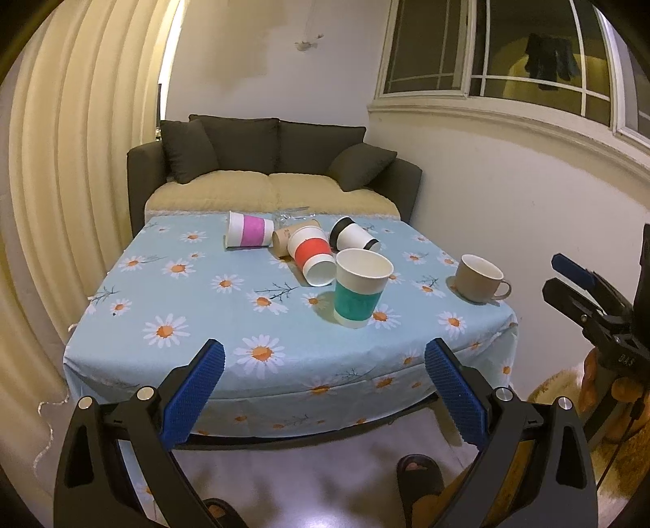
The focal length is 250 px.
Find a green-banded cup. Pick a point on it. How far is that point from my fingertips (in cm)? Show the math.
Where the fingertips would meet: at (326, 337), depth ~ 13.1 cm
Green-banded cup: at (360, 288), depth ~ 29.8 cm
Forward = object depth - fingertip depth = 29.8 - 13.1 = 16.7 cm
Right of the fingertips ~ 4.0 cm
Down from the fingertips ~ -1.4 cm
Straight-line distance = sqrt(forward**2 + right**2 + down**2) = sqrt(16.7**2 + 4.0**2 + (-1.4)**2) = 17.2 cm
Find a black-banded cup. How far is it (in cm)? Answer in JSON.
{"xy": [354, 236], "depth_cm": 49.4}
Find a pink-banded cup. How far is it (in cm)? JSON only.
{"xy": [249, 230], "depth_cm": 46.1}
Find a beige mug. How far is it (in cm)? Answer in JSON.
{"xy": [479, 278], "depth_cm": 40.8}
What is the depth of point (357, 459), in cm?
50.7
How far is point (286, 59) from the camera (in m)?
1.149
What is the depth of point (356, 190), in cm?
118.9
